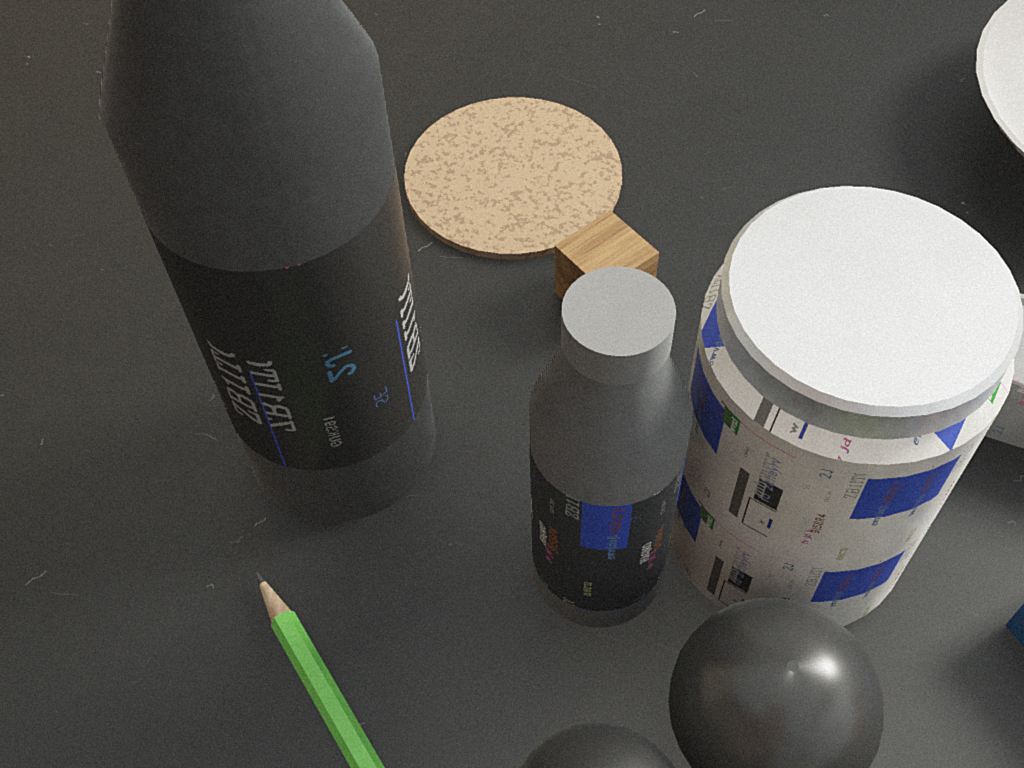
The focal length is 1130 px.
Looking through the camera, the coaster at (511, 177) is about 536 mm away.
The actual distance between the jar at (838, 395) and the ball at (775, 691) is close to 94 mm.
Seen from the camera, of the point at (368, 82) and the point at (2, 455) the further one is the point at (2, 455).
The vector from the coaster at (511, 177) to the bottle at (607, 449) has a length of 251 mm.
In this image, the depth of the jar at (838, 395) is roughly 293 mm.
